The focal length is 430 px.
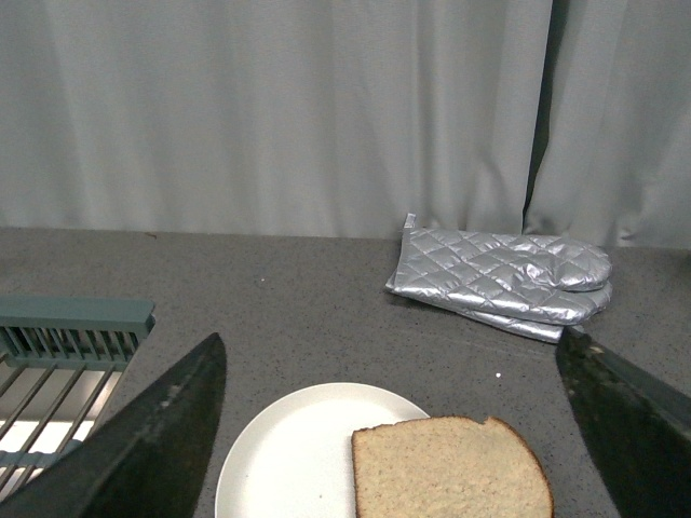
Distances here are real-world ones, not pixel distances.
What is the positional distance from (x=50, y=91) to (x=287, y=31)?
11.89 inches

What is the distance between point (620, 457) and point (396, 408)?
32.0 centimetres

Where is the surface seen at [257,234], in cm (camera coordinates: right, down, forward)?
(-12.7, -4.4, 62.4)

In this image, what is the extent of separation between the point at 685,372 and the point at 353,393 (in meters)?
0.342

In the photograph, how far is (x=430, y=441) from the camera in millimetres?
338

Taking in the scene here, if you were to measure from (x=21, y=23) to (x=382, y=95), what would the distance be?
1.365 ft

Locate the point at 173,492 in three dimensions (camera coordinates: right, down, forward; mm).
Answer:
(-30, 40, 75)

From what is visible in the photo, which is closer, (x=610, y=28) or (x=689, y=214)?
(x=610, y=28)

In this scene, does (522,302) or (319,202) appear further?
(319,202)

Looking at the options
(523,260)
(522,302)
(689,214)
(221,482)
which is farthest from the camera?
(689,214)

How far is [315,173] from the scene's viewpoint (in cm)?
56.7

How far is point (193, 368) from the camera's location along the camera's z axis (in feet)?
0.272

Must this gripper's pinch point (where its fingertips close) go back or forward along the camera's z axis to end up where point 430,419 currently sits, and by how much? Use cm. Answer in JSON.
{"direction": "forward", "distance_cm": 25.1}

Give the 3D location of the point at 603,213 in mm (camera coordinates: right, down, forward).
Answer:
(359, -73, 595)

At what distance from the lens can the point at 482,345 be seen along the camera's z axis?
46.6cm

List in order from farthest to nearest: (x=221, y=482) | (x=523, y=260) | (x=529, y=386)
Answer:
(x=523, y=260) → (x=529, y=386) → (x=221, y=482)

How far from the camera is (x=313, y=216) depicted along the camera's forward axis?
0.601 m

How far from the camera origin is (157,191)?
588 millimetres

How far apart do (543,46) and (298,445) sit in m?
0.478

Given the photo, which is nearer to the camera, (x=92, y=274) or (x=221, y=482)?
(x=221, y=482)

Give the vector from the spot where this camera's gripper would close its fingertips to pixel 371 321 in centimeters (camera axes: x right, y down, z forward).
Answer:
(2.0, 4.5, 39.1)

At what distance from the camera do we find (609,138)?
537mm

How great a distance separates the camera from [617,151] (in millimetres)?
546

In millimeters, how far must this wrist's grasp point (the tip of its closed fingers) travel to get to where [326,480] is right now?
279

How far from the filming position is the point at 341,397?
393mm

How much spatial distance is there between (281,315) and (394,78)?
0.306 metres

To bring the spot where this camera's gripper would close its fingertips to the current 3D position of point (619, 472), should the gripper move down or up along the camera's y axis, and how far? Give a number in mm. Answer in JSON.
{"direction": "down", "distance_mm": 20}
